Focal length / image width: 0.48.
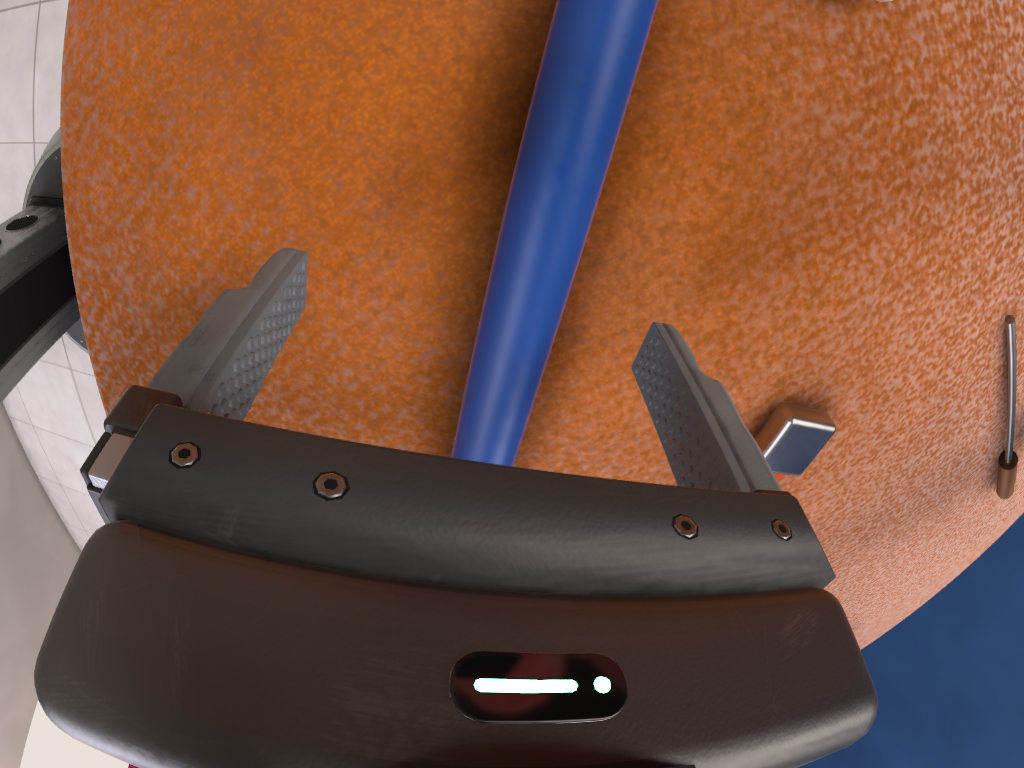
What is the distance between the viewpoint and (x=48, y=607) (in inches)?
52.49

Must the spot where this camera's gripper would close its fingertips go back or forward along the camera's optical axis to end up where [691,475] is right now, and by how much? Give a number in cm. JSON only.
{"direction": "back", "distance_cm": 3.2}

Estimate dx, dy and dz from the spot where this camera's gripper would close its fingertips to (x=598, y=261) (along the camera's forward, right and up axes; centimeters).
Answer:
(2.5, 4.2, 2.3)

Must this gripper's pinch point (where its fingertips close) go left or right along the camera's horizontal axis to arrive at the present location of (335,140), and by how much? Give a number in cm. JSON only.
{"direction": "left", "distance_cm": 4.9}

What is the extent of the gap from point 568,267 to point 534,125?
1.81 inches

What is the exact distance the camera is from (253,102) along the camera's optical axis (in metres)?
0.130

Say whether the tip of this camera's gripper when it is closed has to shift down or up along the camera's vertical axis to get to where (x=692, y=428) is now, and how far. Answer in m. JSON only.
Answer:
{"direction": "down", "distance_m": 0.035}

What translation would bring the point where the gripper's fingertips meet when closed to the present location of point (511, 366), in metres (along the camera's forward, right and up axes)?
(0.019, 0.010, -0.017)

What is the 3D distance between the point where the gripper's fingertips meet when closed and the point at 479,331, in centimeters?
2.4

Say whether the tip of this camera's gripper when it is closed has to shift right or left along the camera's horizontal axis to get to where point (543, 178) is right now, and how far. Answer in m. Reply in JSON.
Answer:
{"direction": "right", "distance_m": 0.019}

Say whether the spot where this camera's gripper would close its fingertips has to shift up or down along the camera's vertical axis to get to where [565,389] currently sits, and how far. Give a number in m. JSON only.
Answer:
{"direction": "down", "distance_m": 0.025}

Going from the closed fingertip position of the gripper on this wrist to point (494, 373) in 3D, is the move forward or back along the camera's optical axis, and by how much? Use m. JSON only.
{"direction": "forward", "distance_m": 0.022}

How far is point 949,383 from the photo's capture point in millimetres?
228

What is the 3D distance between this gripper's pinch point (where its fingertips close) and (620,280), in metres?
0.062

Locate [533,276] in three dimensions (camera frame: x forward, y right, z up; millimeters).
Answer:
(149, 7, 33)

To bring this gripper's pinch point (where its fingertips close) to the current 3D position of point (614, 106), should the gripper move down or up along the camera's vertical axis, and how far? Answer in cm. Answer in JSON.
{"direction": "up", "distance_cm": 5.5}

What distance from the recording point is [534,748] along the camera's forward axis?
0.124 ft

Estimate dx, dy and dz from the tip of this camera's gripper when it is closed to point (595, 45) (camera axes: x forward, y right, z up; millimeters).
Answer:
(-45, 32, 66)

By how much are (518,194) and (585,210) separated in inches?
0.81

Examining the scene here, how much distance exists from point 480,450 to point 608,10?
161mm
